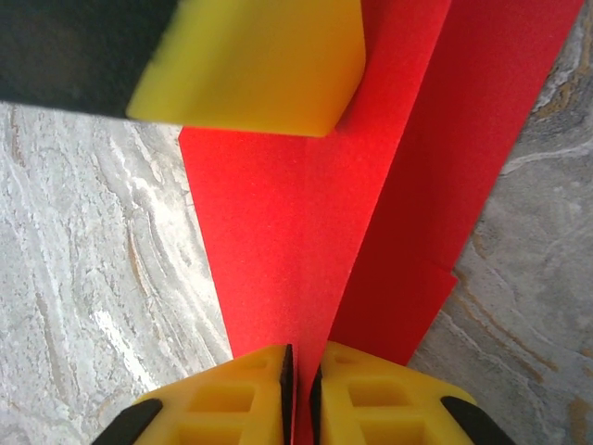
Compare the depth of pixel (206, 189) and pixel (521, 311); which is closer to the camera?
pixel (521, 311)

Tell me the distance between the camera and pixel (53, 412).
142 millimetres

Compute the depth of pixel (395, 209) in camera coordinates.
88 millimetres

Depth of pixel (559, 201) from the viewer?
76 millimetres

how far away is pixel (207, 278) from the camera in this shot
114 millimetres

Checking: how far is pixel (276, 238) from my camera right now?
102 millimetres

